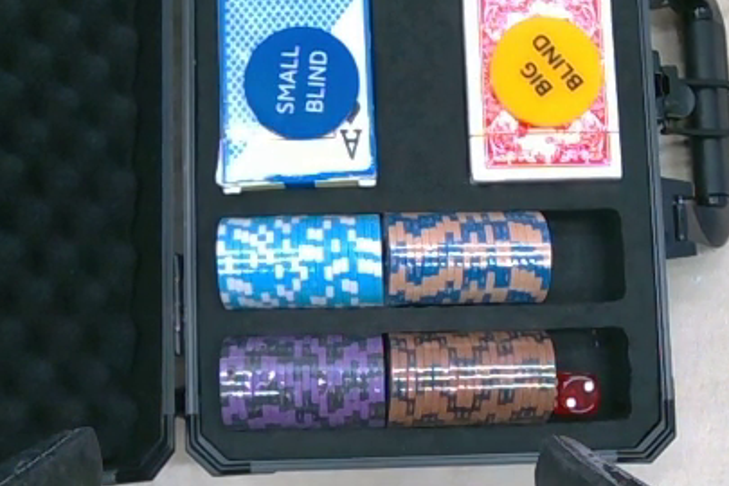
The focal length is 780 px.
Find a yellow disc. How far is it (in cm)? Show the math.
Pixel: (544, 63)
Endpoints: (506, 31), (585, 110)
Span in the image = √((585 - 506)² + (110 - 31)²) = 112 px
Real span ≈ 4.8 cm
Distance = focal length × real span / span in the image = 780 × 4.8 / 112 = 33.4 cm
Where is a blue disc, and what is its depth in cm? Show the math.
Pixel: (299, 69)
Endpoints: (261, 42), (341, 122)
Span in the image = √((341 - 261)² + (122 - 42)²) = 113 px
Real span ≈ 4.9 cm
Distance = focal length × real span / span in the image = 780 × 4.9 / 113 = 33.8 cm
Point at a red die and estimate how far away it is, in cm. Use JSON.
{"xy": [576, 384], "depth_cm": 33.8}
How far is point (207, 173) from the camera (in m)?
0.34
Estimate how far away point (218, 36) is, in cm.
33.7
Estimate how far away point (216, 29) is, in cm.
33.7
